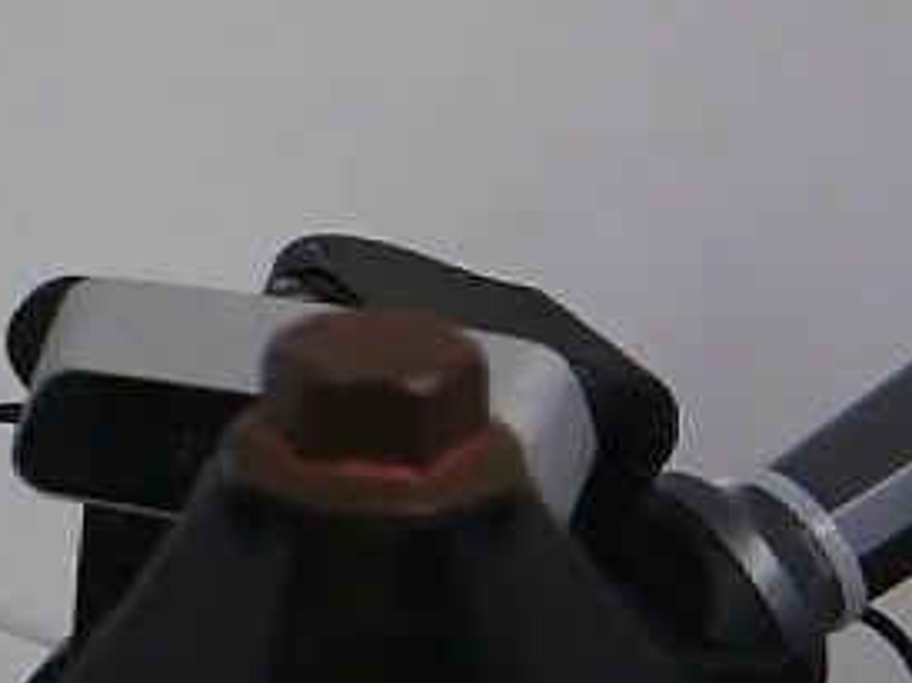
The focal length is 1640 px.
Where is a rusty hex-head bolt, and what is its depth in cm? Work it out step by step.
Position in the image: (371, 424)
Edges: (251, 413), (487, 413)
Span in the image = 487 - 251 = 236 px
Actual span ~ 1.6 cm
Depth = focal length * actual span / span in the image = 1640 * 1.6 / 236 = 11.1 cm
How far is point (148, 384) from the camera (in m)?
0.212
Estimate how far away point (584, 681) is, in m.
0.085
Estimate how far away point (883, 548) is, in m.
0.323
